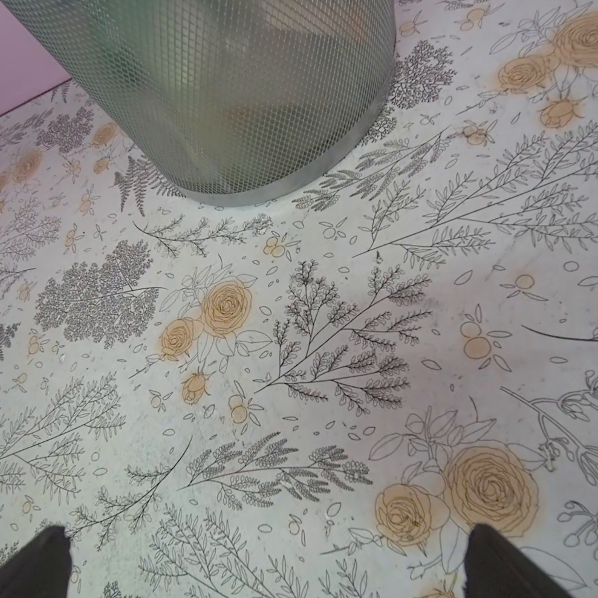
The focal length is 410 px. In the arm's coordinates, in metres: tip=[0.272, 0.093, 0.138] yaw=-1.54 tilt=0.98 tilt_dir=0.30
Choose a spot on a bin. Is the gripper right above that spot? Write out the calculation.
Bin: at (234, 78)
Spot straight below the gripper: (362, 547)
Error right in the picture ≈ -0.032 m
Error up in the picture ≈ 0.210 m
Picture right, in the arm's axes = (cos(yaw), sin(yaw)) = (cos(-1.54), sin(-1.54)) = (0.031, -1.000)
Picture up, in the arm's axes = (-sin(yaw), cos(yaw)) = (1.000, 0.031)
Move = error right · picture right + error up · picture up = -0.032 · (0.031, -1.000) + 0.210 · (1.000, 0.031) = (0.209, 0.039) m
New position = tip + move = (0.272, 0.093) + (0.209, 0.039) = (0.481, 0.132) m
Length of the move = √(0.209² + 0.039²) = 0.213 m
Lined up (within 0.02 m)? 0.213 ≥ 0.02, so no
